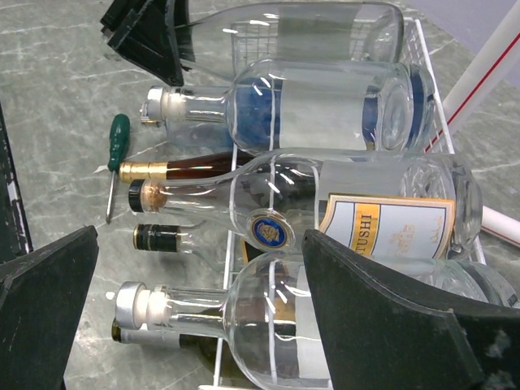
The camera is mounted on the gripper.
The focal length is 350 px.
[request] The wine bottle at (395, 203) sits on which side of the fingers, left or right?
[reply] right
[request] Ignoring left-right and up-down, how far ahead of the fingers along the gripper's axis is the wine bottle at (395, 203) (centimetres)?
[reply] 6
